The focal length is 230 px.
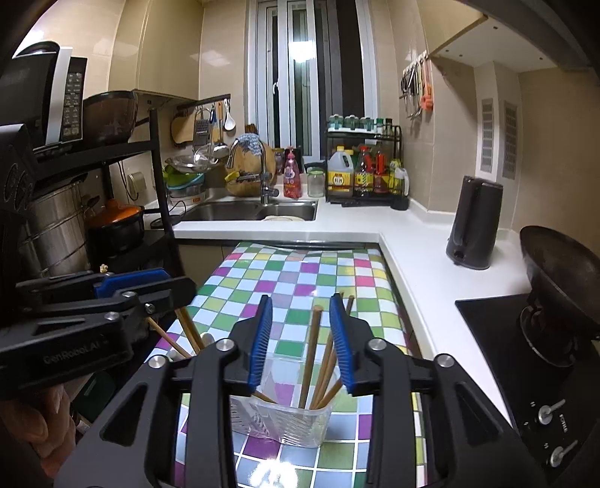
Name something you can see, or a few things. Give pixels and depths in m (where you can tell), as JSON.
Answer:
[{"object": "sink", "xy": [248, 210], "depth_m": 1.138}, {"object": "white L-shaped counter", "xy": [413, 240], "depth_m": 0.690}, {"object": "checkered tablecloth", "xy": [300, 278], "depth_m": 0.600}, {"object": "dark kettle", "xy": [474, 222], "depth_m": 0.466}, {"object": "wok", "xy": [559, 270]}, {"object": "clear plastic utensil holder", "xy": [285, 424]}]

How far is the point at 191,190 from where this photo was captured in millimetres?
1185

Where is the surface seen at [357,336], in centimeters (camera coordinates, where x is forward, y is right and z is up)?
(8.6, 2.3, -3.7)

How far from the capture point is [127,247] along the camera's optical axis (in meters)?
0.66

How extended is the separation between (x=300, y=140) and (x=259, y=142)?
0.34 m

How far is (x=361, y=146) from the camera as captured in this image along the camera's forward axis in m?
1.09

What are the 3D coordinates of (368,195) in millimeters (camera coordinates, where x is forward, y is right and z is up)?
(1103, 345, 253)

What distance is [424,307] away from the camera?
0.40m

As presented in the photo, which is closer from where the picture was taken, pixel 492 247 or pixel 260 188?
pixel 492 247

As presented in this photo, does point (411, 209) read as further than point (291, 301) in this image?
Yes

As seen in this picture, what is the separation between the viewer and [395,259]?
23.02 inches

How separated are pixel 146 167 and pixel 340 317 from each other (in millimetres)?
1368

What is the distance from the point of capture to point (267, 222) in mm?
889

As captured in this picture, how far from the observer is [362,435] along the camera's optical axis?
9.03 inches

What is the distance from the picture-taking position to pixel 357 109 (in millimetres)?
1155

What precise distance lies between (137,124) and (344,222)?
0.91 metres

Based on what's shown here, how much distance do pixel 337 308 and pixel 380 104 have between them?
1332 millimetres

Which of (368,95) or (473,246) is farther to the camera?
(368,95)
